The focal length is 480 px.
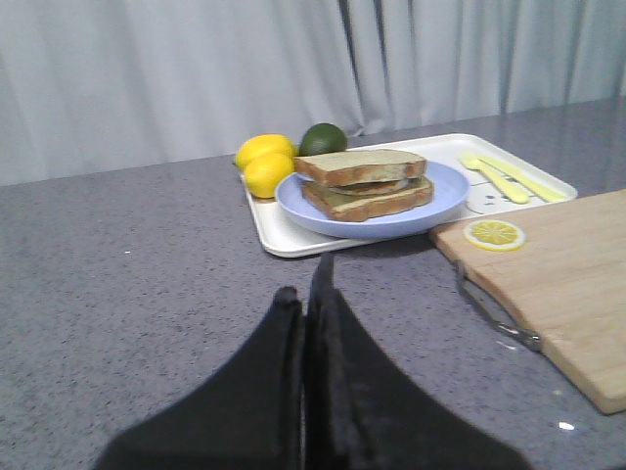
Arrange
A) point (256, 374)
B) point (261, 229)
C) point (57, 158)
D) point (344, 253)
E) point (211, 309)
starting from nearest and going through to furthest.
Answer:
1. point (256, 374)
2. point (211, 309)
3. point (344, 253)
4. point (261, 229)
5. point (57, 158)

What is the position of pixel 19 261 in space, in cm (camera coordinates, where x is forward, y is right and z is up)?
(53.0, -32.3, -5.3)

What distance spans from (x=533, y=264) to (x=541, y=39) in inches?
22.83

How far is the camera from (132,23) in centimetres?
67.8

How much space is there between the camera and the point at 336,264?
1.585ft

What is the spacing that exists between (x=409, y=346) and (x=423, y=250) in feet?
0.47

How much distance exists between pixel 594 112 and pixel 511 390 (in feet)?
2.38

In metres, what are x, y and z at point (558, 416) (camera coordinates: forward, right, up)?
(0.309, 0.157, -0.130)

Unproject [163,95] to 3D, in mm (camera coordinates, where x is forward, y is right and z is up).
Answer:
(731, -228, 178)

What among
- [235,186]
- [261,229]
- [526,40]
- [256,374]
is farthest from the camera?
[526,40]

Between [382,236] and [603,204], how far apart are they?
254mm

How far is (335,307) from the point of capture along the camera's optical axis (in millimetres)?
100

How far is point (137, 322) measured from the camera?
425 millimetres

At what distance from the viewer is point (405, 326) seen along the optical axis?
1.298ft

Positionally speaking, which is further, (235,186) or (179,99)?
(179,99)

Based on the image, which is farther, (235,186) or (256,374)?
(235,186)

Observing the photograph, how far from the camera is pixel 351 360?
0.263ft

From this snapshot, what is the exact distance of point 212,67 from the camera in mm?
732

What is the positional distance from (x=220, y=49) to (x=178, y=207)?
258 mm

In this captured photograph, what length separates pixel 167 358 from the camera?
0.38 m

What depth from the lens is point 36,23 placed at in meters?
0.65

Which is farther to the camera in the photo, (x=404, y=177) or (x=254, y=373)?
(x=404, y=177)

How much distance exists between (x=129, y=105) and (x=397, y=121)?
445 mm
